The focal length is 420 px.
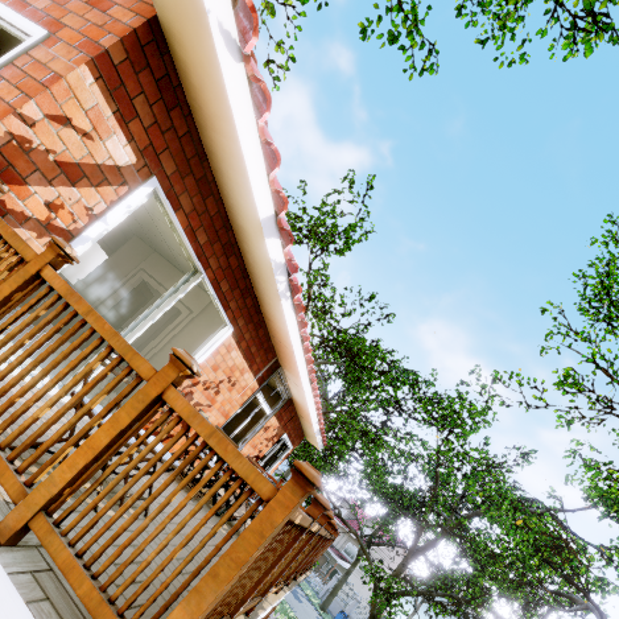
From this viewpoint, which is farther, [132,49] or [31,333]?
[132,49]

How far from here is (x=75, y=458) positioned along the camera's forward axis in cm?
176

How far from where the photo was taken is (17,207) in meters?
3.08

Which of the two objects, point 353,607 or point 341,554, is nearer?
point 353,607

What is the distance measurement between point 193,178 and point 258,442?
7.95 metres

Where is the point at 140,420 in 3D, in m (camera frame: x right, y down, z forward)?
(-0.79, 0.52, 1.89)

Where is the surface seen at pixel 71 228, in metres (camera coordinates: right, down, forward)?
(-1.98, -0.65, 3.50)

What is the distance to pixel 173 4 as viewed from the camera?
2.98 meters

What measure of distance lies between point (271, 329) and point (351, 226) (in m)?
9.16

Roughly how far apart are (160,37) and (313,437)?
11.6 m

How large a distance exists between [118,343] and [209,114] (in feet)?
7.81

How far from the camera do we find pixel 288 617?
21.1 m

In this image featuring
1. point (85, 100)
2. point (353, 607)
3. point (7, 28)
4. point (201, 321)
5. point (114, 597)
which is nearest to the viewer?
point (114, 597)

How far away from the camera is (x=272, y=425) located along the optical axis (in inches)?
422

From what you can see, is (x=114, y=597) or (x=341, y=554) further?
(x=341, y=554)

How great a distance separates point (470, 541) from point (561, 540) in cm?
791

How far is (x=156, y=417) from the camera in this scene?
6120mm

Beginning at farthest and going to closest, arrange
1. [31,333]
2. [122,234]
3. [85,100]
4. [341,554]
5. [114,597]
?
[341,554]
[122,234]
[85,100]
[31,333]
[114,597]

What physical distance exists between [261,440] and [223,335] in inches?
213

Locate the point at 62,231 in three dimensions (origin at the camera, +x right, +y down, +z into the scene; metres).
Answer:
(-2.03, -0.62, 3.45)

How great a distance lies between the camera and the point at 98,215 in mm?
3635

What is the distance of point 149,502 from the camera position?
1673 mm

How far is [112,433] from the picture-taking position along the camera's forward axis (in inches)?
71.1
